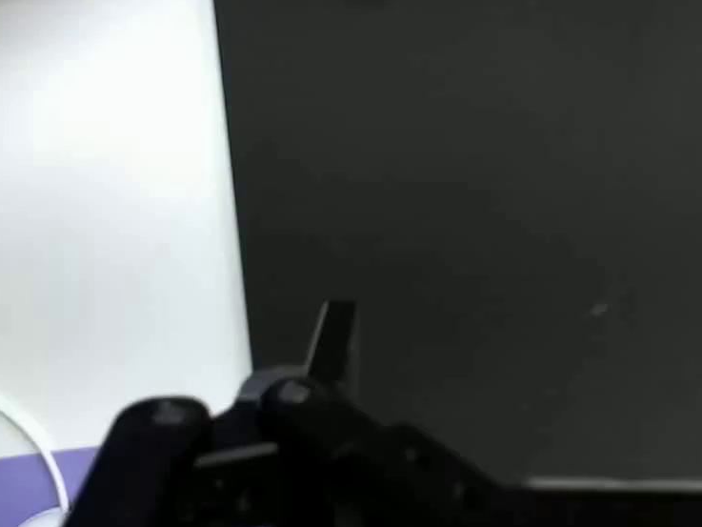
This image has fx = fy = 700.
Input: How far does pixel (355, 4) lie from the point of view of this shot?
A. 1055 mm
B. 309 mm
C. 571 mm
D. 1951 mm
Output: C
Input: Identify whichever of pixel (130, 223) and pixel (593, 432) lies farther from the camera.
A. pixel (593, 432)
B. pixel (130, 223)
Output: A
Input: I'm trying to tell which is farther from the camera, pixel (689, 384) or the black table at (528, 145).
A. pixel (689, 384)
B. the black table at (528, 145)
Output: A
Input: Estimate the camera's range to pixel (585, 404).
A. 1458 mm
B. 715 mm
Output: B
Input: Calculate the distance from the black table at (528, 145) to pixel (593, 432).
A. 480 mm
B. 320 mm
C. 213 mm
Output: B
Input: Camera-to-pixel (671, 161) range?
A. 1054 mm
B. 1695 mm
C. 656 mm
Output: C
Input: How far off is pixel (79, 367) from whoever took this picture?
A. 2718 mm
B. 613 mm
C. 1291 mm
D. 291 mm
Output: B
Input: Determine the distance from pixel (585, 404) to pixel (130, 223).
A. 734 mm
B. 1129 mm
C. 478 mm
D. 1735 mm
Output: C
